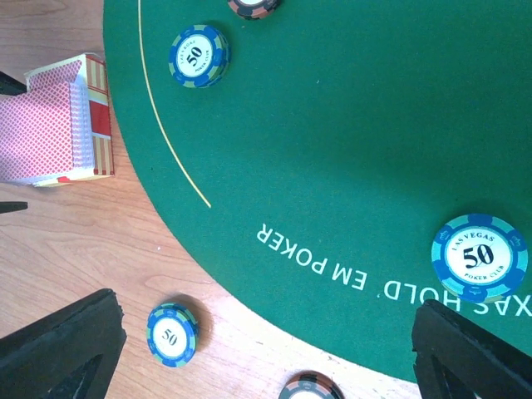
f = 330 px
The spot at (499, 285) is 16 millimetres above the tabletop.
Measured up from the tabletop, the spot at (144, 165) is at 0 millimetres.
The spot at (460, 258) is 17 millimetres above the tabletop.
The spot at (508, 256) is 17 millimetres above the tabletop.
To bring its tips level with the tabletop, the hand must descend 106 millimetres.
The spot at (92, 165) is 19 millimetres above the tabletop.
